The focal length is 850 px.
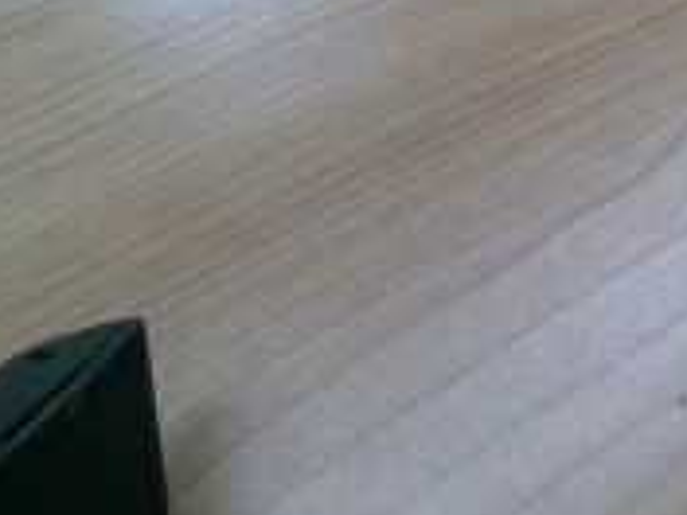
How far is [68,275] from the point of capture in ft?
0.417

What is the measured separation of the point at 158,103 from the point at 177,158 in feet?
0.037

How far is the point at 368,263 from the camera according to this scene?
12.0cm

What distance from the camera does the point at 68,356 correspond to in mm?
83

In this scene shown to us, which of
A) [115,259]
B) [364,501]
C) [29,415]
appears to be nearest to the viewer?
[29,415]

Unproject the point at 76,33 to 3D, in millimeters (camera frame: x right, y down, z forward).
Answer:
(-42, -36, 149)

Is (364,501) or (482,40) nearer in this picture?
(364,501)

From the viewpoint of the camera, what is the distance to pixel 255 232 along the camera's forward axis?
0.126 m

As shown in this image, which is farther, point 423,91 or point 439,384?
point 423,91

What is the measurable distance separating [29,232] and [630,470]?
0.091m

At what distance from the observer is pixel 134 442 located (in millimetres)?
86

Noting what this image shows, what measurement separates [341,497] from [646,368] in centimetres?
4.3

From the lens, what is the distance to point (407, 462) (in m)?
0.106

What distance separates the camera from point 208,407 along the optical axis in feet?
0.375

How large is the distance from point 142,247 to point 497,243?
0.051 m

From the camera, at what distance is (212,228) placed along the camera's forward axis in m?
0.127

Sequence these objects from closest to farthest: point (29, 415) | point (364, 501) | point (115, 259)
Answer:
point (29, 415) → point (364, 501) → point (115, 259)

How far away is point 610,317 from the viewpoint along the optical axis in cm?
11.0

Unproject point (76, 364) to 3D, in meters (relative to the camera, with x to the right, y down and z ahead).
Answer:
(-0.023, 0.010, 0.080)

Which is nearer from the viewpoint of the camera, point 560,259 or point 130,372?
point 130,372

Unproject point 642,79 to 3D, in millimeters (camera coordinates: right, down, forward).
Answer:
(47, -28, 128)

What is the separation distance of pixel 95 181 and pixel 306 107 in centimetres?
3.3
